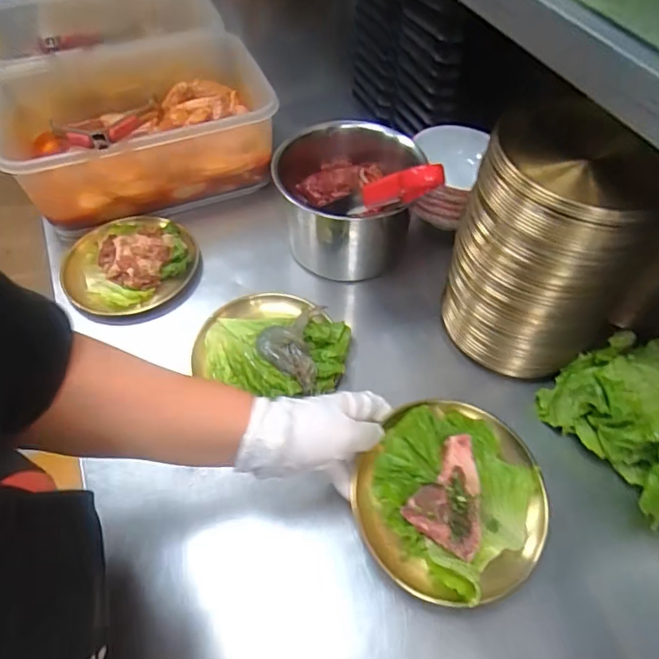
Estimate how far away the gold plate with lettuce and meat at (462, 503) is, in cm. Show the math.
Edge pixels: (450, 401), (450, 606)
Physical size ≈ 17.6 cm
Size in pixels = 606 - 401 = 205 px
Focal length ≈ 500 px
Distance = focal length * physical size / size in pixels = 500 * 17.6 / 205 = 42.9 cm
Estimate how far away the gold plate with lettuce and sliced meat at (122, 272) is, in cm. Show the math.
Edge pixels: (61, 266), (198, 266)
Physical size ≈ 17.3 cm
Size in pixels = 198 - 61 = 137 px
Distance = focal length * physical size / size in pixels = 500 * 17.3 / 137 = 63.1 cm
